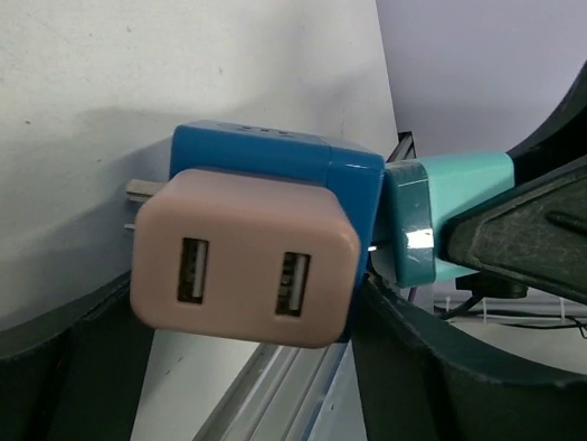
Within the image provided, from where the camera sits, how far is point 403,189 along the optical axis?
0.454ft

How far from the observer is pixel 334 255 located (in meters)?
0.093

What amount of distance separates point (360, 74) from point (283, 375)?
32.2 centimetres

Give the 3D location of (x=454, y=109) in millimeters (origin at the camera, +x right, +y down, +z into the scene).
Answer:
(230, -159, 636)

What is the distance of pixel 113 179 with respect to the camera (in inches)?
5.83

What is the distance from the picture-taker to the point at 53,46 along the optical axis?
5.11 inches

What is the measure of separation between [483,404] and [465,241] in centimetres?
8.9

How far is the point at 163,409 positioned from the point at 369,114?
379 mm

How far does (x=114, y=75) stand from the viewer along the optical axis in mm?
152

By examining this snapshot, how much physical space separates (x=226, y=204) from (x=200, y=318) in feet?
0.083

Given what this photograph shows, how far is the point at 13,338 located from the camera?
78 millimetres

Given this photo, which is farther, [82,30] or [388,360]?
[82,30]

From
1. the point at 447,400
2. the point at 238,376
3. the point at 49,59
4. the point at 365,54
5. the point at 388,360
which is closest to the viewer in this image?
the point at 447,400

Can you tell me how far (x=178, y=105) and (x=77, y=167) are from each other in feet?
0.198

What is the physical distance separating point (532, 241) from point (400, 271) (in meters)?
0.042

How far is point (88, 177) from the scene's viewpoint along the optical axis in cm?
13.9

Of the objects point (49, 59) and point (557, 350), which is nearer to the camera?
point (49, 59)

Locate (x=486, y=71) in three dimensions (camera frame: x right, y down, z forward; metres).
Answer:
(0.262, -0.202, 0.603)

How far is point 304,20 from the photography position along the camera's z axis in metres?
0.320

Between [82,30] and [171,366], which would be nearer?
[82,30]

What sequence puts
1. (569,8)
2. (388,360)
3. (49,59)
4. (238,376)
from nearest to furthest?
(388,360)
(49,59)
(238,376)
(569,8)

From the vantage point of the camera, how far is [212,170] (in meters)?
0.116

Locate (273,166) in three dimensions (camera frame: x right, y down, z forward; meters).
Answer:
(-0.006, -0.015, 0.122)
